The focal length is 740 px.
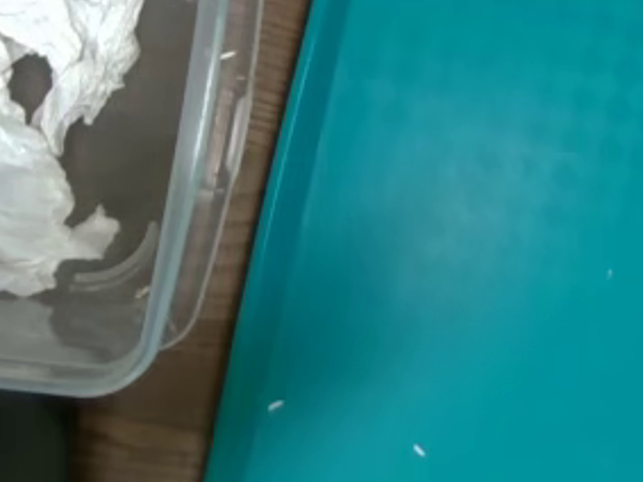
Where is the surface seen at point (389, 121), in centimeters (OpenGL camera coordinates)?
(3.0, 5.1, -31.9)

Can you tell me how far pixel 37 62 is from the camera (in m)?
0.303

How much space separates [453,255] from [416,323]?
0.034 meters

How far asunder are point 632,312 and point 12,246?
0.856ft

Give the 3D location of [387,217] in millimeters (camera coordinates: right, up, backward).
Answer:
(29, 10, -320)

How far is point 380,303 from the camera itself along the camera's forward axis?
0.322m

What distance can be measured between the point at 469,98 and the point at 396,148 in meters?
0.039

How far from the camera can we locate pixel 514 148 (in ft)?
1.053

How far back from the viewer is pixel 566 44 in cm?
32.0

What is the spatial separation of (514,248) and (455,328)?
0.146ft

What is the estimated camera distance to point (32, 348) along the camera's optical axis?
0.275 m

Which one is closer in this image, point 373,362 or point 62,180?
point 62,180

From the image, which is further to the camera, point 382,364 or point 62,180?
point 382,364

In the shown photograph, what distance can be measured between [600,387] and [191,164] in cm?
21.7

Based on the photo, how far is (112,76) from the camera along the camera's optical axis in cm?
29.6

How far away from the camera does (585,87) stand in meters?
0.321

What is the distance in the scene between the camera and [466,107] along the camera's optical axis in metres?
0.320

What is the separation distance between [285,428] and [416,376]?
6.1 centimetres

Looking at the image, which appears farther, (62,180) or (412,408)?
(412,408)

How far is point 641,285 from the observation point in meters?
0.326

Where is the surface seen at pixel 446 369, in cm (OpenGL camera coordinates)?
(5.6, -5.7, -32.4)
